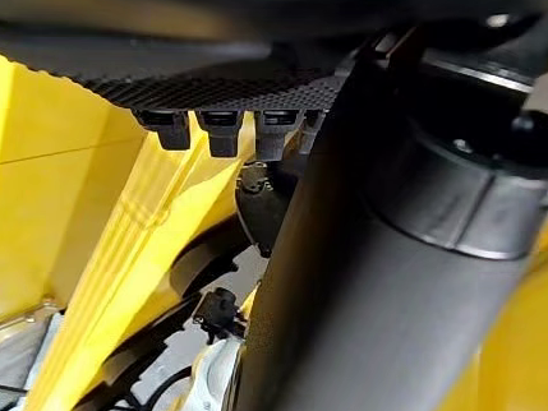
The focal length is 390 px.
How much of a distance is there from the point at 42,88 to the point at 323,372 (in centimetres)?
72.4

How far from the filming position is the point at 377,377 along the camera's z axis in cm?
6.8

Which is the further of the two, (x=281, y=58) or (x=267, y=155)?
(x=267, y=155)

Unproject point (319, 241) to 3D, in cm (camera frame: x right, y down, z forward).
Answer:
(0.7, 0.6, 6.4)

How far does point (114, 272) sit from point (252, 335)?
1.324ft

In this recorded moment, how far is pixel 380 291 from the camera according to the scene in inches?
2.35

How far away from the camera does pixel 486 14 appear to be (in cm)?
4.8

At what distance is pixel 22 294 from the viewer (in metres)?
1.085

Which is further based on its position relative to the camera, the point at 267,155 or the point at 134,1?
the point at 267,155

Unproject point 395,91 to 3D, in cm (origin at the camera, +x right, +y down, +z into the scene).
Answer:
(1.6, -1.5, 5.2)

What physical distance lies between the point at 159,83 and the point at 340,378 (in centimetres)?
6.9

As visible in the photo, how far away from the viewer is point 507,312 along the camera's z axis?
546 mm

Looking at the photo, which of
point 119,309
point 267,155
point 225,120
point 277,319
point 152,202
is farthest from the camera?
point 119,309

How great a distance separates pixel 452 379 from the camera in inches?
2.78

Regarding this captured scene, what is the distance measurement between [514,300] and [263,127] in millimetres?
555

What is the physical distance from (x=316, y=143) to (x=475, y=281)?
3.2 cm

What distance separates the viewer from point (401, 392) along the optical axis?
6.9 cm

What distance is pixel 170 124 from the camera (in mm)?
132

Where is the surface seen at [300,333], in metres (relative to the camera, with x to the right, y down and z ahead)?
(0.005, 0.023, 0.071)

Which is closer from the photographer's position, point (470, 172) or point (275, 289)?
point (470, 172)

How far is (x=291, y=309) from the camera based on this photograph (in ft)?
0.236

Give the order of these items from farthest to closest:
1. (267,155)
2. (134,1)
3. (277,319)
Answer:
(267,155) > (277,319) > (134,1)

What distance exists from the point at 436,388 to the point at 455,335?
1.4cm
